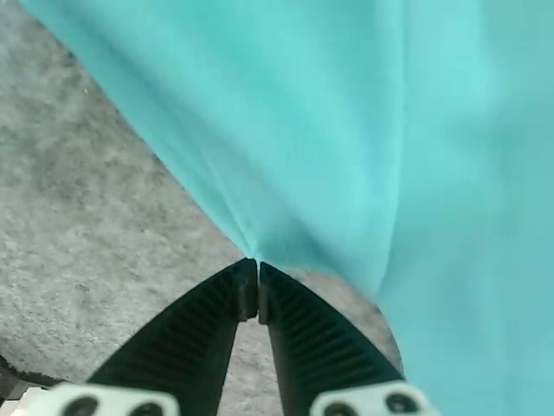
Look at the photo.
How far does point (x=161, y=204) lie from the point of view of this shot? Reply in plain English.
Its depth is about 13.3 centimetres.
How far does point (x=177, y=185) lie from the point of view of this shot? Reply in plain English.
Its depth is about 12.7 centimetres.
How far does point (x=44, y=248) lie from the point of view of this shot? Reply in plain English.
Its depth is about 15.7 centimetres.
